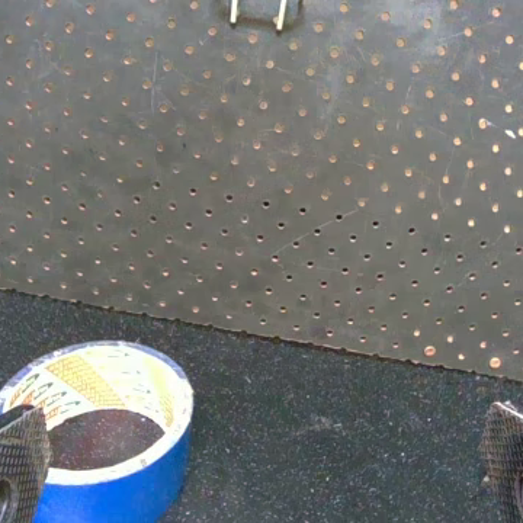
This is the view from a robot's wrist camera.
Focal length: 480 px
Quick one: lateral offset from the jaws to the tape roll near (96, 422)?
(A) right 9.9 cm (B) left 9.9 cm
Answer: (B)
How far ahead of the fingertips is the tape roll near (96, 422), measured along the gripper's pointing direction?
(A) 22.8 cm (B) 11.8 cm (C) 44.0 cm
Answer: (B)
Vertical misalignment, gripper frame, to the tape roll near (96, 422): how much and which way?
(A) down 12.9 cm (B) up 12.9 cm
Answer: (A)
